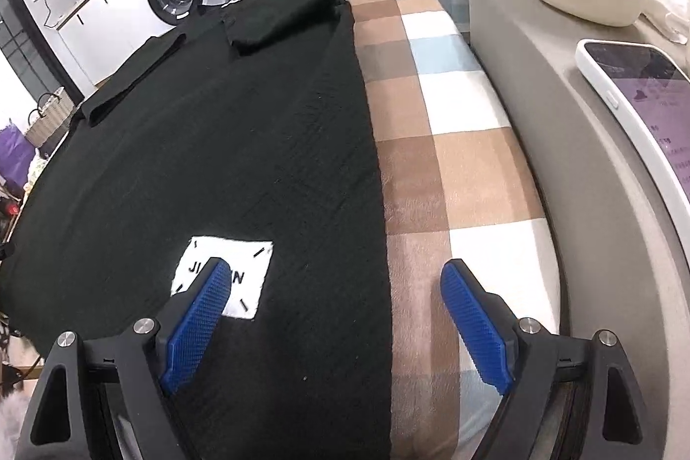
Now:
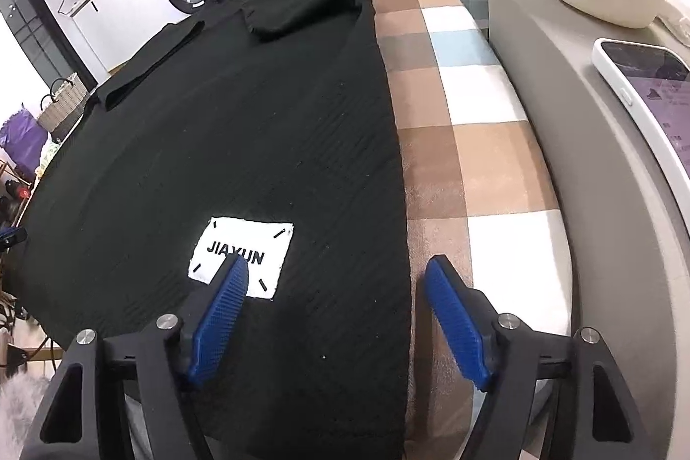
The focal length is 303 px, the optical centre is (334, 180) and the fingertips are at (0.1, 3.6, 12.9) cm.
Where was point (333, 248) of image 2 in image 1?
[312, 267]
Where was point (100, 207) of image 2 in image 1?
[86, 224]
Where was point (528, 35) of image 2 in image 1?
[510, 38]
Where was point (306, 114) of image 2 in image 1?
[284, 129]
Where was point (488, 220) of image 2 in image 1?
[471, 232]
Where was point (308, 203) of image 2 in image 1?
[287, 221]
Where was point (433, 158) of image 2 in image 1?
[413, 170]
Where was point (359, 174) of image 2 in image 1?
[337, 190]
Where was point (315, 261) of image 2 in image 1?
[295, 280]
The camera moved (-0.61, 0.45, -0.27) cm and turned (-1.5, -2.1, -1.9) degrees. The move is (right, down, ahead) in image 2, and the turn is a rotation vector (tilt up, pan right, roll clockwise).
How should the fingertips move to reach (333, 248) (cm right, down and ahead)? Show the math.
Match in image 1: (312, 267)
Lens distortion: too large to triangulate
Depth ≈ 14.4 cm
Right of the camera = (x − centre x) × depth / focal length = (333 − 334) × 14.4 / 303 = 0.0 cm
Down from the camera = (y − centre y) × depth / focal length = (248 − 180) × 14.4 / 303 = 3.2 cm
From the fingertips = (right, down, depth) − fingertips = (0.0, 3.2, 14.4) − (0.1, 3.6, 12.9) = (-0.1, -0.4, 1.5) cm
Between the fingers? no
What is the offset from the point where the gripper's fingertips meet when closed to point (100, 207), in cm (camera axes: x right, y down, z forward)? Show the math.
Match in image 1: (86, 224)
Lens distortion: too large to triangulate
Depth ≈ 23.2 cm
Right of the camera ≈ -23.1 cm
Down from the camera ≈ 2.7 cm
From the fingertips = (right, down, depth) − fingertips = (-23.1, 2.7, 23.2) − (0.1, 3.6, 12.9) = (-23.2, -0.9, 10.3) cm
Between the fingers? no
